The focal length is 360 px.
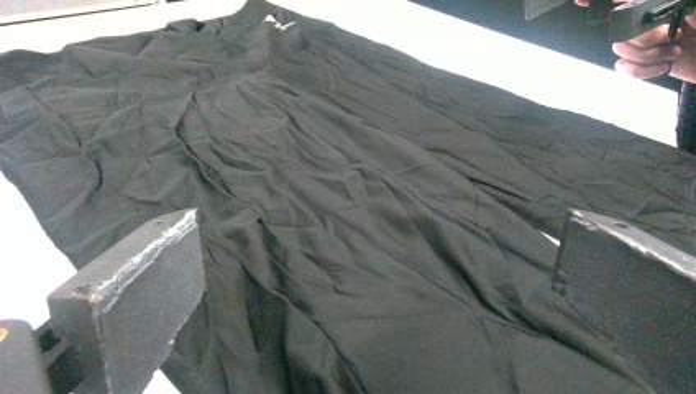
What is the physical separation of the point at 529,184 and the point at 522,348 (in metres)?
0.130

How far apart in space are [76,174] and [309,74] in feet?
0.642

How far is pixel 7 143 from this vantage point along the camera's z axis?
0.646 feet

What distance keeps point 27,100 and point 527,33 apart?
0.563 m

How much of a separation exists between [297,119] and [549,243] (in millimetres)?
185

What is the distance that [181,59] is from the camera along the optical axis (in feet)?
0.995

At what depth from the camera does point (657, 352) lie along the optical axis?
0.063 m

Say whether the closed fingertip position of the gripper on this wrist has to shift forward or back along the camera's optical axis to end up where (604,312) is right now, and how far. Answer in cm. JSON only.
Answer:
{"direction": "back", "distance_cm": 4.2}

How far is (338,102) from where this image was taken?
29.2 centimetres

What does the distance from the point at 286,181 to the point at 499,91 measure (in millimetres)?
259

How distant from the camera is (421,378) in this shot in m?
0.144

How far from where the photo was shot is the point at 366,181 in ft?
0.741

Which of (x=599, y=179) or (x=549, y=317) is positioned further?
(x=599, y=179)

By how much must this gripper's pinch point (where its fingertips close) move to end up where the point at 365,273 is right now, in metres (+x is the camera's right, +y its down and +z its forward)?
(-0.001, 0.031, 0.065)

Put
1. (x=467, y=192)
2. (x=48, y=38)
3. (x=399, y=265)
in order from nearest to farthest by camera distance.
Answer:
(x=399, y=265) → (x=467, y=192) → (x=48, y=38)

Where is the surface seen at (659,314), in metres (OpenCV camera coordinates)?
(0.054, 0.021, 0.062)

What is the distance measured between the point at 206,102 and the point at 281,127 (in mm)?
60

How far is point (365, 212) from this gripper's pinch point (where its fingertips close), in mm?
94

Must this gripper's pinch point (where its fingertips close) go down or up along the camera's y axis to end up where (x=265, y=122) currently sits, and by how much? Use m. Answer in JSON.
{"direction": "up", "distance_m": 0.061}

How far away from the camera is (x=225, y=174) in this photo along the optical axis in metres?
0.212

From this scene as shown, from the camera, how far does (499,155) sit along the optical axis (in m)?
0.273

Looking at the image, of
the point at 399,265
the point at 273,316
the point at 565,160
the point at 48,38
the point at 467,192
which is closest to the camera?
the point at 273,316

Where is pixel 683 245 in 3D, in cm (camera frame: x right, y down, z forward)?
(22.0, 3.2, 23.2)

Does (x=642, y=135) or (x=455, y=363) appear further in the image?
(x=642, y=135)

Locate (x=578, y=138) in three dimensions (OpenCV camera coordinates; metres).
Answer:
(0.205, -0.052, 0.314)

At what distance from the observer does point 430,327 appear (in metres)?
0.162
